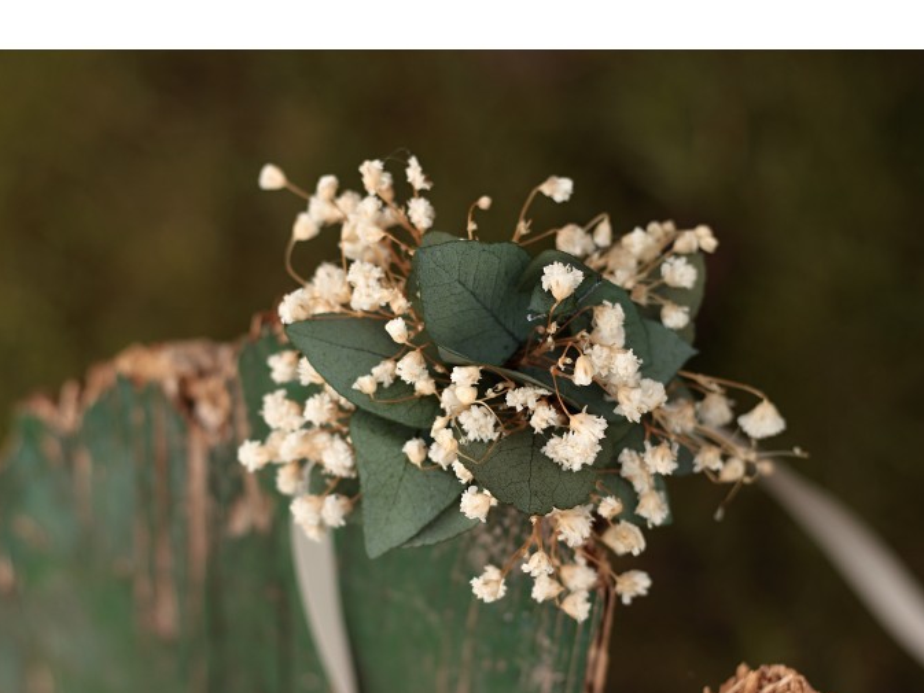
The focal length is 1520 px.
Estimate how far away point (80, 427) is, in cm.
30.4
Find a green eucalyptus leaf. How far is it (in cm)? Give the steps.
Pixel: (357, 360)
Opposite edges: (295, 321), (430, 423)
Apparent size = sqrt((430 - 295)^2 + (423 - 321)^2) = 169 px
Real size: about 2.7 cm
Distance = focal length * real size / apparent size = 1520 * 2.7 / 169 = 24.3 cm
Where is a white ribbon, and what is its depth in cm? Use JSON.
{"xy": [328, 637], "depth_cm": 28.6}
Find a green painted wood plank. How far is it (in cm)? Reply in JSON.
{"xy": [213, 611], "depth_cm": 30.3}
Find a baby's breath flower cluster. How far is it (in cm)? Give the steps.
Pixel: (499, 383)
Opposite edges: (280, 317), (766, 457)
Apparent size = sqrt((766 - 280)^2 + (457 - 317)^2) = 506 px
Real size: about 8.0 cm
Distance = focal length * real size / apparent size = 1520 * 8.0 / 506 = 24.0 cm
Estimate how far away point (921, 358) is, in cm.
31.5
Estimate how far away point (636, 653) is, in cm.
28.2
